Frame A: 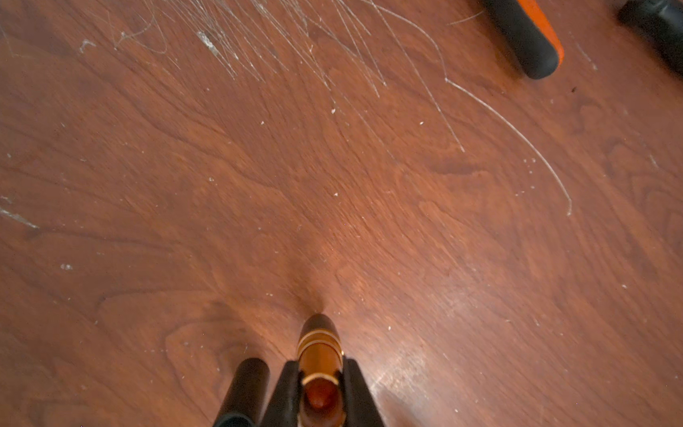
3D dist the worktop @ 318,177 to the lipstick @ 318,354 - 98 mm
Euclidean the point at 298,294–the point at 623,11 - 280 mm
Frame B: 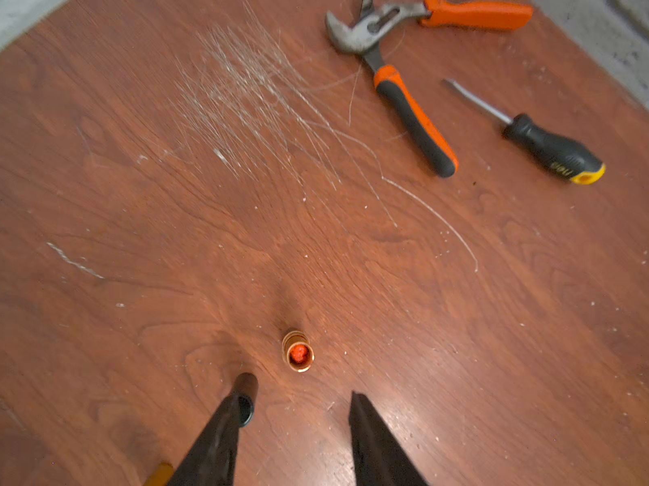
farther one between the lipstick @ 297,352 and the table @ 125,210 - the table
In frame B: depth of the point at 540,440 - 250 mm
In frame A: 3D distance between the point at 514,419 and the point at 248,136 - 235 mm
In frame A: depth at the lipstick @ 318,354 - 90 mm
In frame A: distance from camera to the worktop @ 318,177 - 163 mm
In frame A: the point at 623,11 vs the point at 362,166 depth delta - 31 mm
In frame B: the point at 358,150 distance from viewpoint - 263 mm
